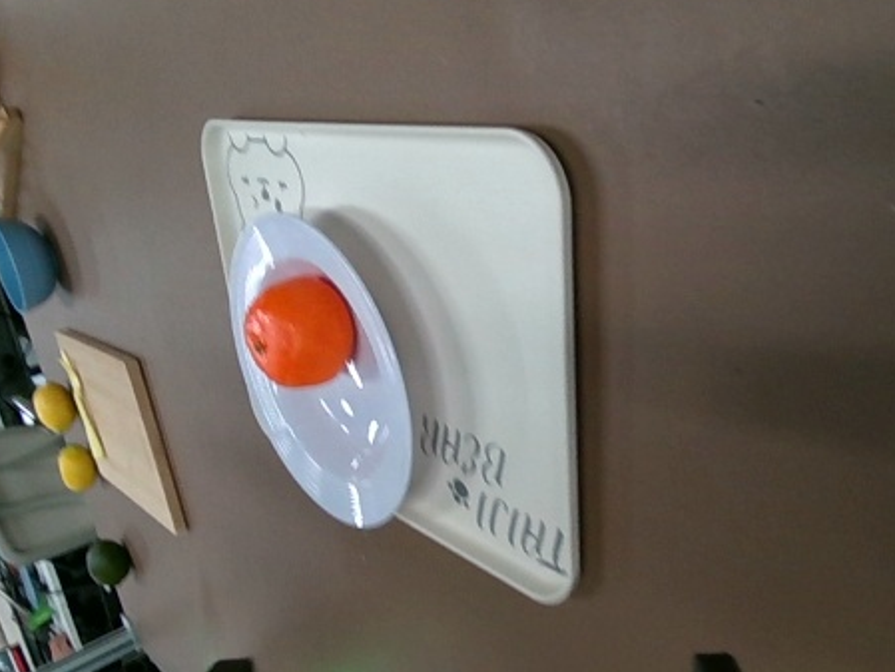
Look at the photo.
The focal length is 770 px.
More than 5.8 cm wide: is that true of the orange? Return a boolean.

true

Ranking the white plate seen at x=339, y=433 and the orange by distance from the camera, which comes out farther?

the white plate

